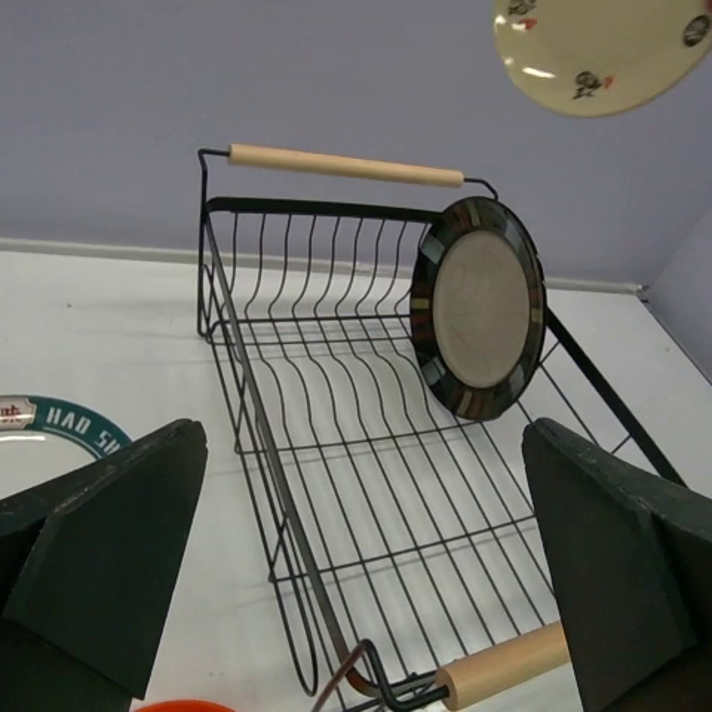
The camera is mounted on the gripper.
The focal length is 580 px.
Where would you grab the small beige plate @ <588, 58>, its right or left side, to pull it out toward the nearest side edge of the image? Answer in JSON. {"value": "right"}
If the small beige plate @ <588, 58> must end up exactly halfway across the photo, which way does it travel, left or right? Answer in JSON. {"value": "left"}
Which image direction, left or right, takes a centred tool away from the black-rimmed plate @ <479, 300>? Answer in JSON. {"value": "left"}
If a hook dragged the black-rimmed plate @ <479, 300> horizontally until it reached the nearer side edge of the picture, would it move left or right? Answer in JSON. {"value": "right"}
